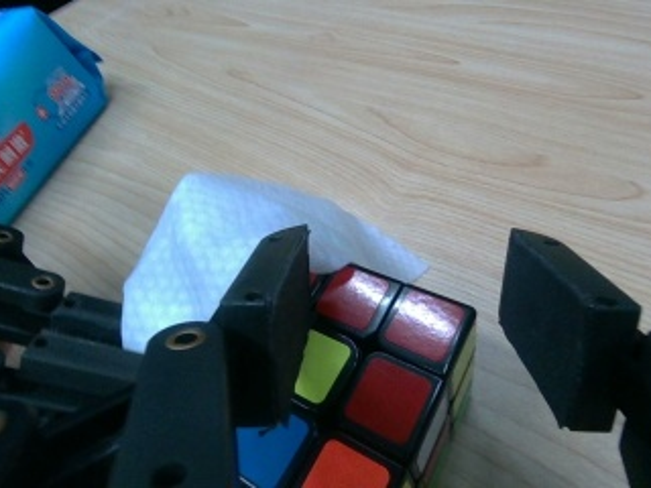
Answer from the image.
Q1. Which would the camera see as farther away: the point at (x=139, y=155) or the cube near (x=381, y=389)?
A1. The point at (x=139, y=155) is the more distant one.

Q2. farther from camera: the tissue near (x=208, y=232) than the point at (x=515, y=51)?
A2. no

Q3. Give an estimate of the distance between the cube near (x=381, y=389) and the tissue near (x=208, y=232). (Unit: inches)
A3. The distance is about 2.0 in.

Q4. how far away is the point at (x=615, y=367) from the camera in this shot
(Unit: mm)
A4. Depth: 67 mm.

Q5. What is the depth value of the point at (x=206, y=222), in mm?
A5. The point at (x=206, y=222) sits about 105 mm away.

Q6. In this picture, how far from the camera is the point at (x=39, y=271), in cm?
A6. The point at (x=39, y=271) sits about 12.5 cm away.

